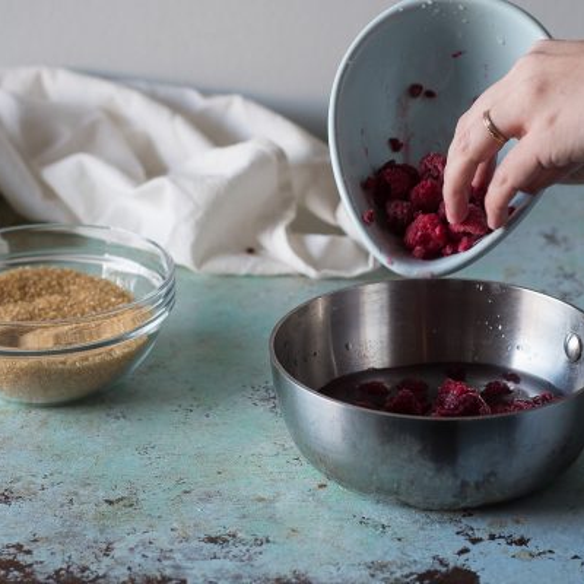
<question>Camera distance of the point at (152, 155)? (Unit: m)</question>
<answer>Roughly 1.332m.</answer>
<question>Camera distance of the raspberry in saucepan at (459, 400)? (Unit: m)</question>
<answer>Roughly 0.938m.</answer>
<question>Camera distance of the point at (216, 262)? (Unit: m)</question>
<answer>Roughly 1.220m.</answer>
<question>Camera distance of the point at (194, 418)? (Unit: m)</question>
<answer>Roughly 1.016m.</answer>
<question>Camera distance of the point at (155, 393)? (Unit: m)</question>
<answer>Roughly 1.047m.</answer>
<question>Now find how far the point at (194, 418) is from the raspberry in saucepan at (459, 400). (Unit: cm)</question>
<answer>Roughly 17.0cm in a straight line.</answer>
